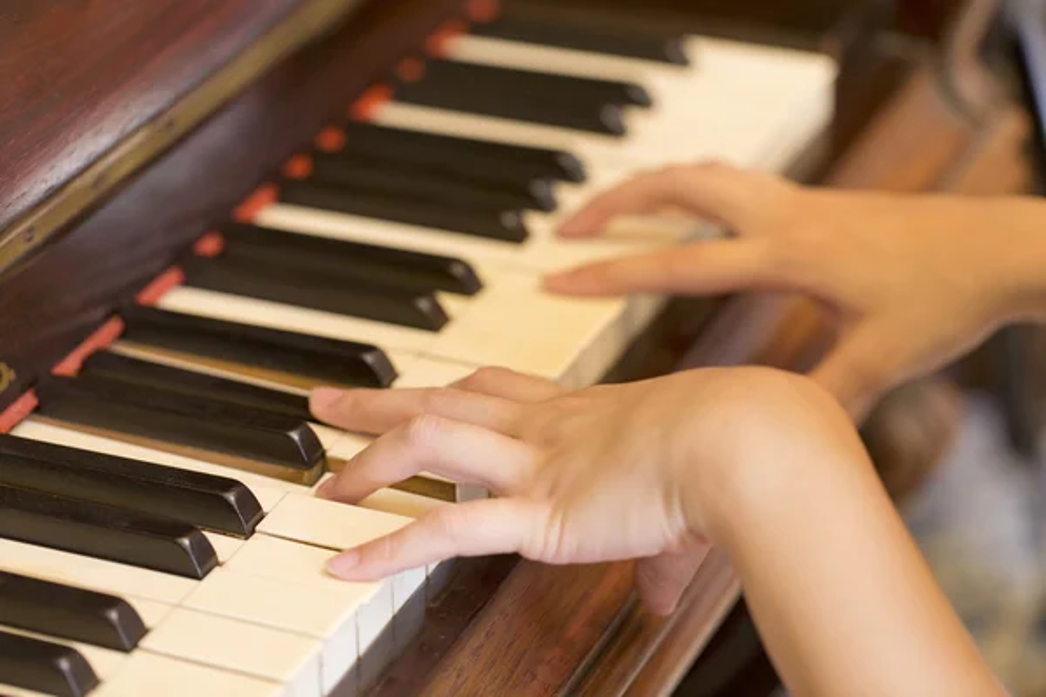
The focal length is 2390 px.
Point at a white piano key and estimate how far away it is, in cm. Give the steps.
Location: (461, 340)
Edge pixels: (161, 302), (614, 330)
Apparent size = sqrt((614 - 161)**2 + (330 - 302)**2) = 454 px
Physical size ~ 13.8 cm
Distance = focal length * physical size / apparent size = 2390 * 13.8 / 454 = 72.6 cm
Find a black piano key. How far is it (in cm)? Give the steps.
Location: (183, 422)
Edge pixels: (37, 387), (323, 453)
Apparent size = sqrt((323 - 37)**2 + (453 - 387)**2) = 294 px
Physical size ~ 8.1 cm
Distance = focal length * physical size / apparent size = 2390 * 8.1 / 294 = 65.8 cm
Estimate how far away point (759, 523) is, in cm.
59.5
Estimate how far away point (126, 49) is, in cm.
70.2
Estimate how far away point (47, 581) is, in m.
0.599
